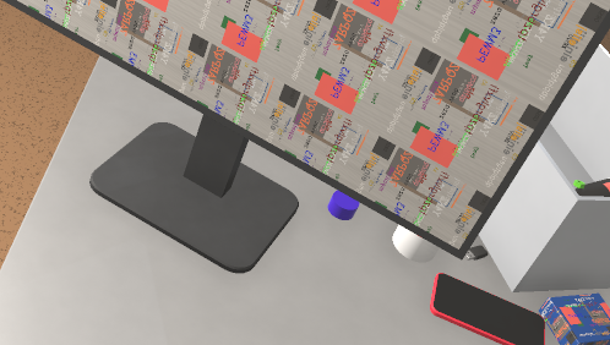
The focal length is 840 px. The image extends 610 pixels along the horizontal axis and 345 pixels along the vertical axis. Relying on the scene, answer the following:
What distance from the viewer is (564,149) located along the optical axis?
4.597ft

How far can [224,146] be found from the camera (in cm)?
98.6

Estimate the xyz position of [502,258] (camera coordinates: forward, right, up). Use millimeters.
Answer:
(1108, 262, -114)

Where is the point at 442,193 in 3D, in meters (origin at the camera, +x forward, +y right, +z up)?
(0.885, 0.146, -0.023)

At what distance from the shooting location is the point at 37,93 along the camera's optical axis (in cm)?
214.8

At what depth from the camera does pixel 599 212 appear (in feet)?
3.341

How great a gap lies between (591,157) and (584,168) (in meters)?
0.023

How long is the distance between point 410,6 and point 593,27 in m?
0.170

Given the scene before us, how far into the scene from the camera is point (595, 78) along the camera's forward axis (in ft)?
4.457

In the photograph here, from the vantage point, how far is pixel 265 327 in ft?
3.002

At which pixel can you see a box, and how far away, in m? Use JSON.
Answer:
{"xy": [583, 324], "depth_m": 1.043}

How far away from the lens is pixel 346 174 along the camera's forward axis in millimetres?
923

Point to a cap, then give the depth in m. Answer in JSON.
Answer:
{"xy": [342, 206], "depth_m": 1.076}

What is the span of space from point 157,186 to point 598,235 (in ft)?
1.813

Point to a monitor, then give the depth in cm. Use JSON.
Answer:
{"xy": [315, 22], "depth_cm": 84.5}

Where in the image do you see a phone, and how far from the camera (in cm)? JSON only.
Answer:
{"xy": [488, 316], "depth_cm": 102.9}

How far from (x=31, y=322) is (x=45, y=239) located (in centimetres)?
11.0

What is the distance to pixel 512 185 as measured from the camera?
1.094 metres
